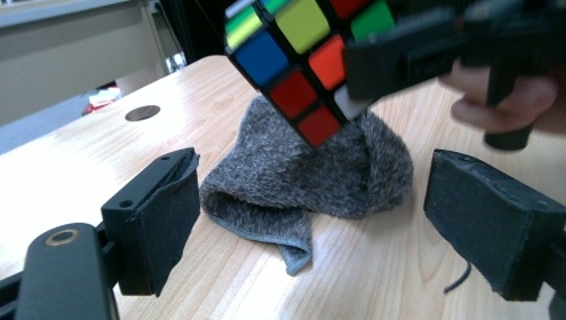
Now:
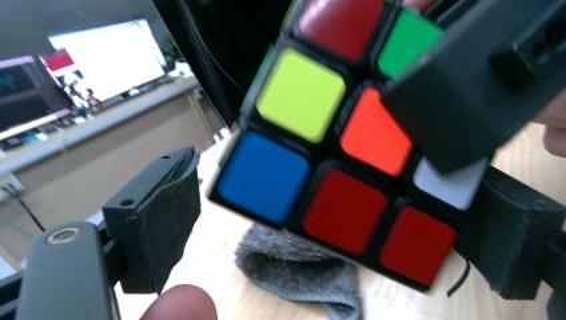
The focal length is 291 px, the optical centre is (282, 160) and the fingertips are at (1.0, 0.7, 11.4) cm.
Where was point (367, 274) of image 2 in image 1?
[320, 224]
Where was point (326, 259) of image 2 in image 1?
[287, 207]
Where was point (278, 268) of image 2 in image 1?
[238, 209]
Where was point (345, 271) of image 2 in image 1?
[302, 220]
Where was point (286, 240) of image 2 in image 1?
[253, 185]
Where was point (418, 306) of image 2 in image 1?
[360, 255]
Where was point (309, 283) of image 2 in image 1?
[267, 226]
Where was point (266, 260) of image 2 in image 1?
[228, 200]
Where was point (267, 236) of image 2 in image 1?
[235, 179]
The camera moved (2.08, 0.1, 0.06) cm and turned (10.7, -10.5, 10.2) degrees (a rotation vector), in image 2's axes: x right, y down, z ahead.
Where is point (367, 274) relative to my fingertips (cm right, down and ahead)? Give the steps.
Match in image 1: (320, 224)
Lens distortion: small
Without the rotation = (320, 224) rotated by (-10.7, 10.5, -10.2) degrees = (398, 275)
Shift in x = 398 − 367 = 31 px
Pixels from centre = 398 − 282 = 116 px
Depth = (focal length × move right − pixels from centre × move ahead) ÷ shift = (291 × 2.08 − 116 × 0.06) ÷ 31 = (605.28 − 6.96) ÷ 31 = 598.32 ÷ 31 = 19.3 cm
Right of the camera = (x − centre x) × depth ÷ focal length = (367 − 282) × 19.3 ÷ 291 = 5.6 cm
Down from the camera = (y − centre y) × depth ÷ focal length = (274 − 160) × 19.3 ÷ 291 = 7.6 cm
Offset = (right, down, depth) − fingertips = (5.6, 7.6, 19.3) − (1.0, 0.7, 11.4) = (4.6, 6.9, 7.9) cm
Between the fingers? no
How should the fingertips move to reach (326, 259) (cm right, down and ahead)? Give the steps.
Match in image 1: (287, 207)
Lens distortion: small
Without the rotation = (287, 207) rotated by (-10.7, 10.5, -10.2) degrees = (357, 260)
Shift in x = 357 − 326 = 31 px
Pixels from centre = 357 − 282 = 75 px
Depth = (focal length × move right − pixels from centre × move ahead) ÷ shift = (291 × 2.08 − 75 × 0.06) ÷ 31 = (605.28 − 4.5) ÷ 31 = 600.78 ÷ 31 = 19.4 cm
Right of the camera = (x − centre x) × depth ÷ focal length = (326 − 282) × 19.4 ÷ 291 = 2.9 cm
Down from the camera = (y − centre y) × depth ÷ focal length = (259 − 160) × 19.4 ÷ 291 = 6.6 cm
Offset = (right, down, depth) − fingertips = (2.9, 6.6, 19.4) − (1.0, 0.7, 11.4) = (1.9, 5.9, 8.0) cm
Between the fingers? no
